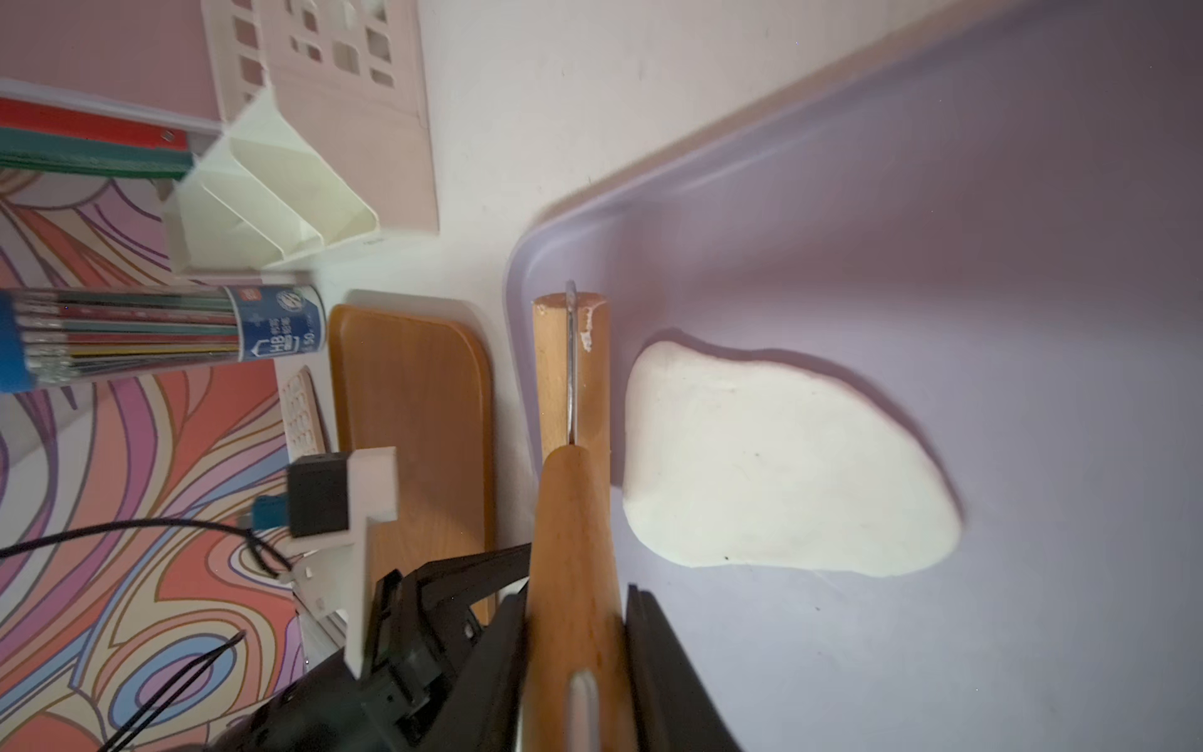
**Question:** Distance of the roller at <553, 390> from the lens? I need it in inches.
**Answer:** 6.2

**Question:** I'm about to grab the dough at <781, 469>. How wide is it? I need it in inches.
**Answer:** 3.1

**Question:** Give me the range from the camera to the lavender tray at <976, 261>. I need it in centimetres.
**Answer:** 12.8

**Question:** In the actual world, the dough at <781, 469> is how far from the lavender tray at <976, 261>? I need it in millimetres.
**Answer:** 90

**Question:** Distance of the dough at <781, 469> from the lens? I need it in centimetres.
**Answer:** 17.2

